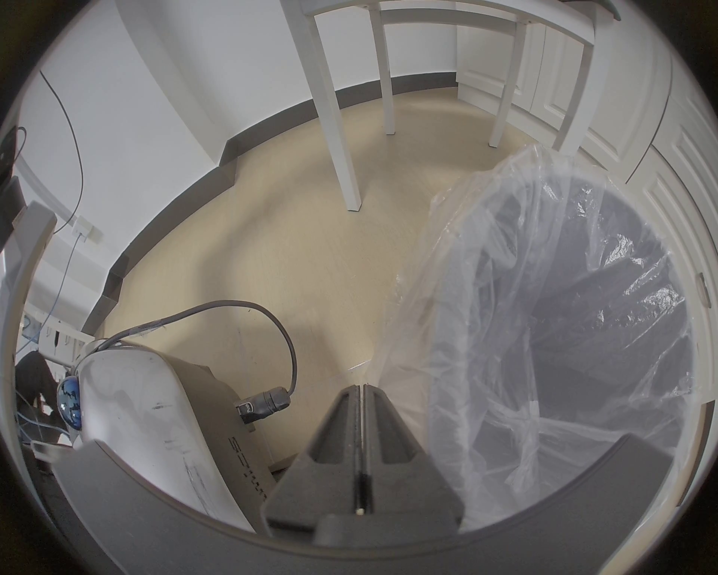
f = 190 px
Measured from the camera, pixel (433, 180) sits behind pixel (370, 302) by 0.086 m.
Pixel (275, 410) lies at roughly 0.182 m from the camera.
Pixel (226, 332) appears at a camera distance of 0.345 m.
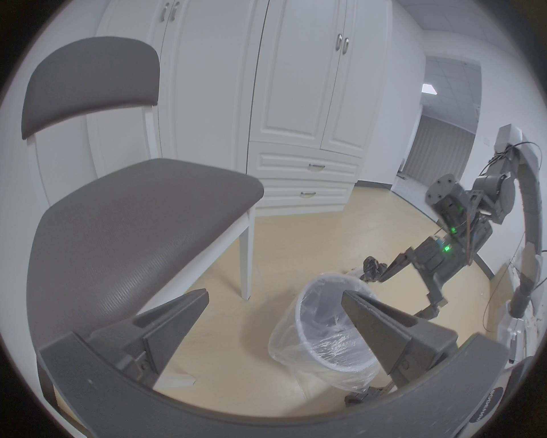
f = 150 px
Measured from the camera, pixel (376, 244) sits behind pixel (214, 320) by 0.448 m.
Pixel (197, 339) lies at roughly 0.348 m from the camera.
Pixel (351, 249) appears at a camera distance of 0.790 m.
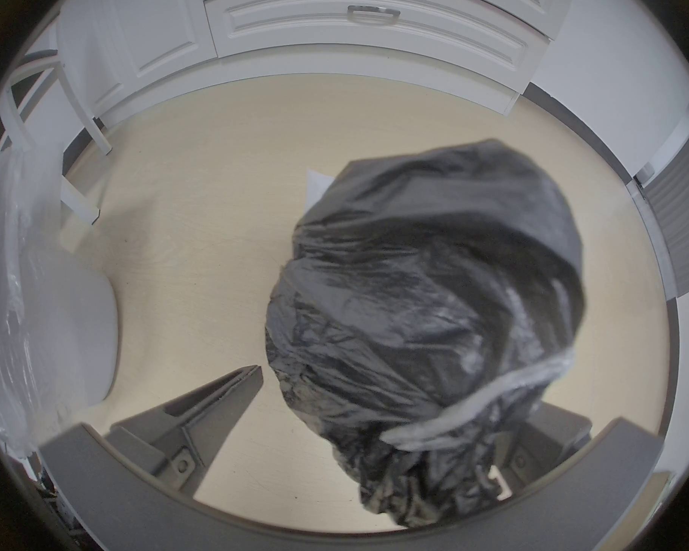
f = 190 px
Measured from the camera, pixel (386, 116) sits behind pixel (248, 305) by 0.110 m.
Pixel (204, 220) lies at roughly 0.190 m from the camera.
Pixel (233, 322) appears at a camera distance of 0.155 m.
